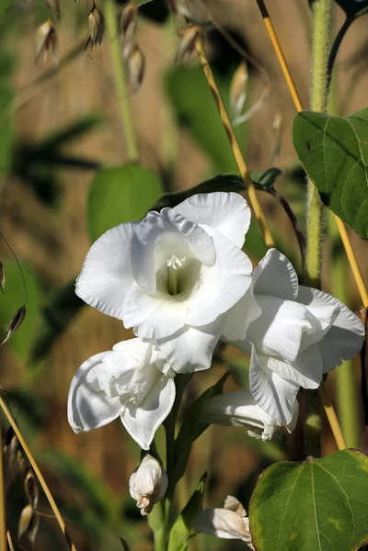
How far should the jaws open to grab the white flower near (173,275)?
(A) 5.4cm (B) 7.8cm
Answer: B
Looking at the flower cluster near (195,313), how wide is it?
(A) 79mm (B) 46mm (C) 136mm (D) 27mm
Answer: C
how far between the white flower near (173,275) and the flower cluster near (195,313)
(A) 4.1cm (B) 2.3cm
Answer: A
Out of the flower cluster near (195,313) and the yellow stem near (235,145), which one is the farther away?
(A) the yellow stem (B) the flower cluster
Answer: A
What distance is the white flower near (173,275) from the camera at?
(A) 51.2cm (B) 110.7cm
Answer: A
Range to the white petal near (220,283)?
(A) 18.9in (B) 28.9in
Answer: A
